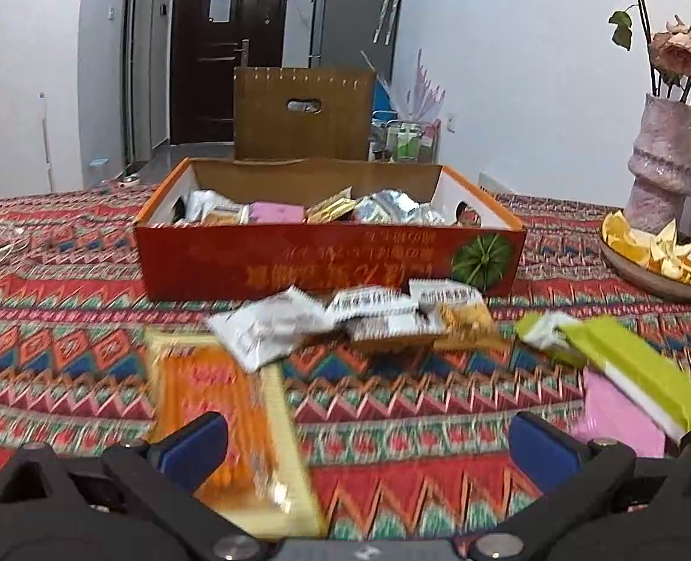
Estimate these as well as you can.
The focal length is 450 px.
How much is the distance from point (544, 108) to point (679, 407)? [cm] 115.5 centimetres.
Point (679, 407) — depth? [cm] 20.5 centimetres.
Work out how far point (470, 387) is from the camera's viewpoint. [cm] 28.0 centimetres.
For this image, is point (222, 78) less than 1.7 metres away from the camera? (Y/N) N.
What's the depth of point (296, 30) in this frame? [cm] 402.6 centimetres.
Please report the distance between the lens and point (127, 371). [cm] 26.8 centimetres.
